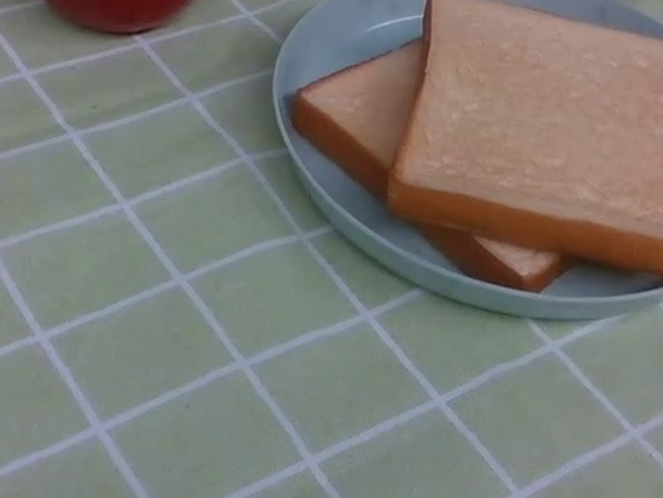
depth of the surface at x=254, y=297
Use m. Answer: 0.391
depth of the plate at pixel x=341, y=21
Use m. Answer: 0.487
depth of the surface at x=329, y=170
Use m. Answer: 0.433
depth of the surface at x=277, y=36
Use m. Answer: 0.491
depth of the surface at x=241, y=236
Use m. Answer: 0.409
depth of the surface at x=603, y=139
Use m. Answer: 0.417
